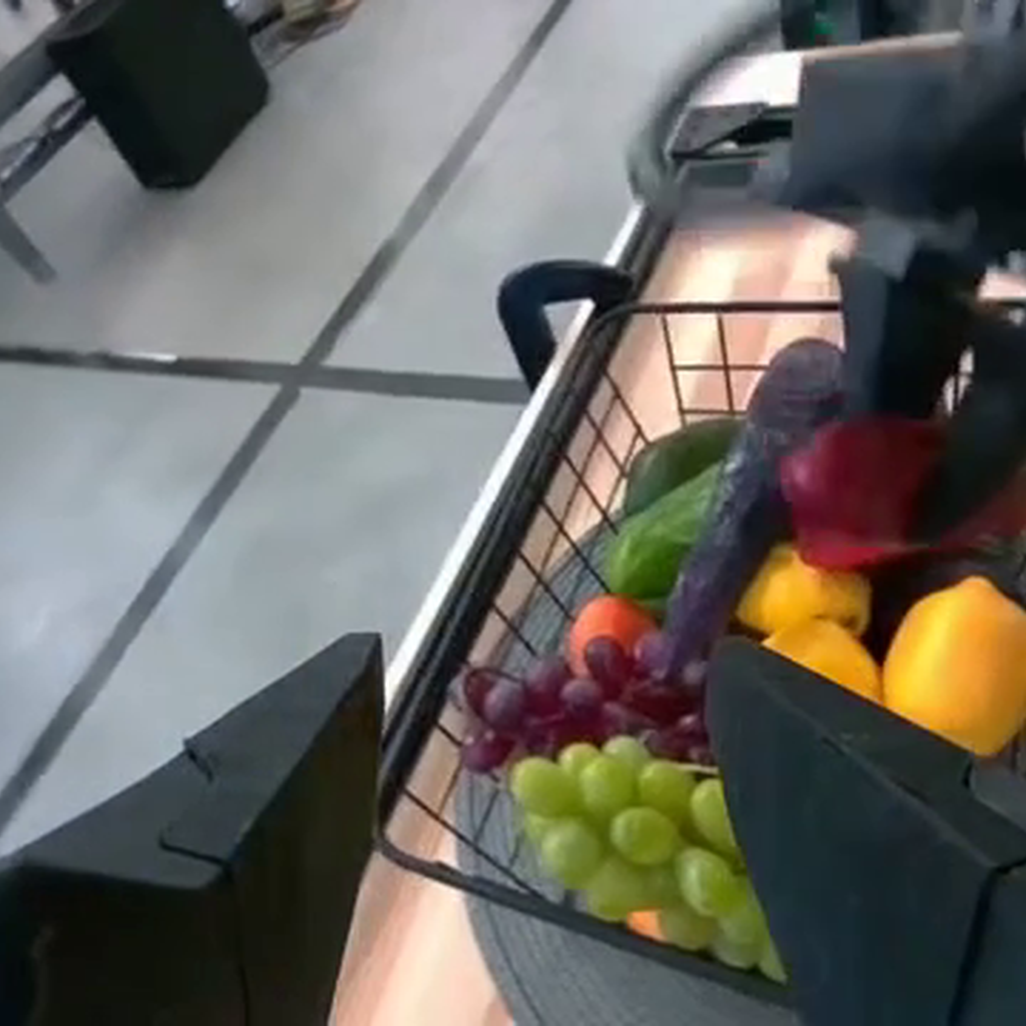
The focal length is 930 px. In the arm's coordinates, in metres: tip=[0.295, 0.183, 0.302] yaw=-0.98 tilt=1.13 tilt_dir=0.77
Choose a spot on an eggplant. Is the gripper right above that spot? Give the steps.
Eggplant: at (799, 394)
Spot straight below the gripper: below the image
Offset right in the image ≈ 0.058 m
Offset up in the image ≈ 0.223 m
Image right, in the arm's axes = (cos(yaw), sin(yaw)) = (cos(-0.98), sin(-0.98)) = (0.557, -0.830)
Image up, in the arm's axes = (-sin(yaw), cos(yaw)) = (0.830, 0.557)
Move = offset right * image right + offset up * image up = 0.058 * (0.557, -0.830) + 0.223 * (0.830, 0.557) = (0.217, 0.076) m
Target = tip + move = (0.295, 0.183) + (0.217, 0.076) = (0.512, 0.259) m
Length of the move = sqrt(0.217^2 + 0.076^2) = 0.230 m
Lined up (within 0.02 m)? 0.230 >= 0.02, so no
